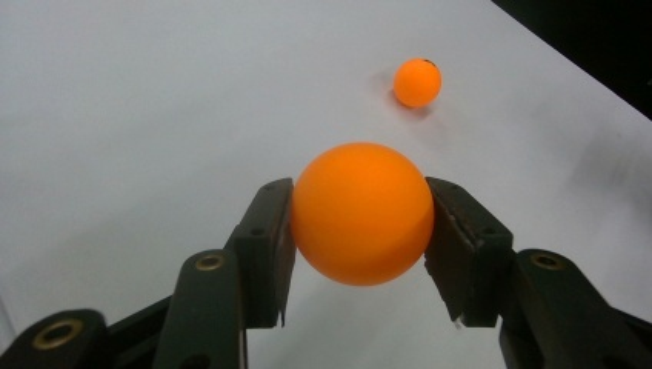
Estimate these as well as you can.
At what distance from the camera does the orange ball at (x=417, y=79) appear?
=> It's about 26.9 cm away.
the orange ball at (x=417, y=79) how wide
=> Around 3.7 cm, I'd say.
